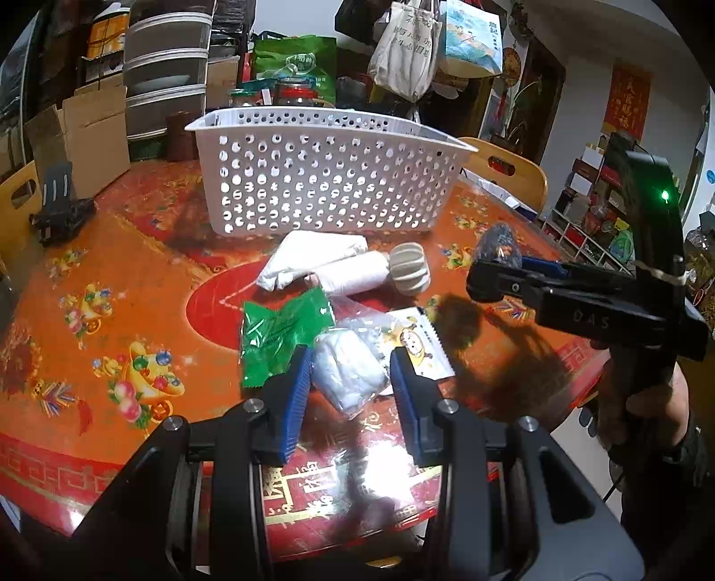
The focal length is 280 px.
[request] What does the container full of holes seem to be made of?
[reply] White plastic
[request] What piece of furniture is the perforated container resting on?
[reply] Table
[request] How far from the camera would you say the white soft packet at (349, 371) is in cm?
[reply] 10.7 cm
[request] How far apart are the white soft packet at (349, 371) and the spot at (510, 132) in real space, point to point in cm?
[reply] 254.0 cm
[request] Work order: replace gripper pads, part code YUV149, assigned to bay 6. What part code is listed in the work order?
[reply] The part code listed is YUV149.
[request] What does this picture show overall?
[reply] A gripper holds a clear-wrapped item over a patterned orange table with packets and a white basket on it, while a second hand-held gripper is seen at the right.
